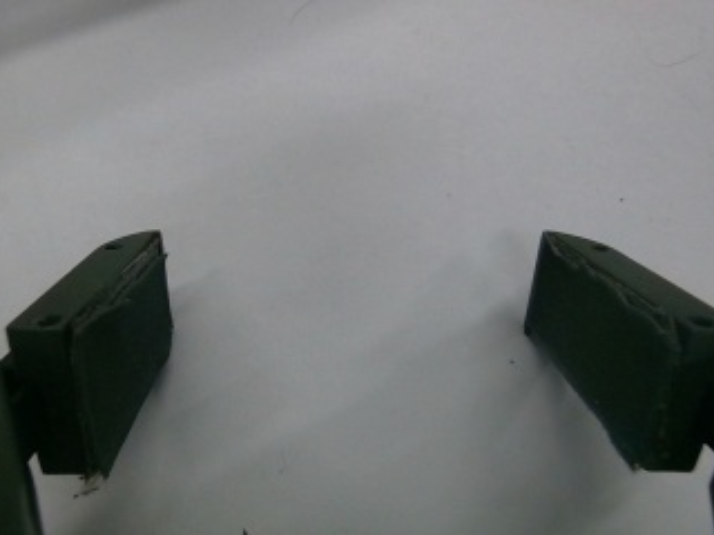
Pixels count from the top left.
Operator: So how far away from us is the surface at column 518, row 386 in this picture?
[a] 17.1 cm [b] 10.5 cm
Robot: b
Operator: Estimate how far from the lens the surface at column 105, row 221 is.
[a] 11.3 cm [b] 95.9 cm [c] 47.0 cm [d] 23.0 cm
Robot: a
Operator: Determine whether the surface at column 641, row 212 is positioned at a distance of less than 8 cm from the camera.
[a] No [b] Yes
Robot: a
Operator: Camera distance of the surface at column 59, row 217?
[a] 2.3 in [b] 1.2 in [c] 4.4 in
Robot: c
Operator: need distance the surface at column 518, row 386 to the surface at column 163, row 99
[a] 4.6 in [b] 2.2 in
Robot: a
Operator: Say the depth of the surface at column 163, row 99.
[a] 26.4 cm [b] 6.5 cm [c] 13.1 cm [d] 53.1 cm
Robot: c
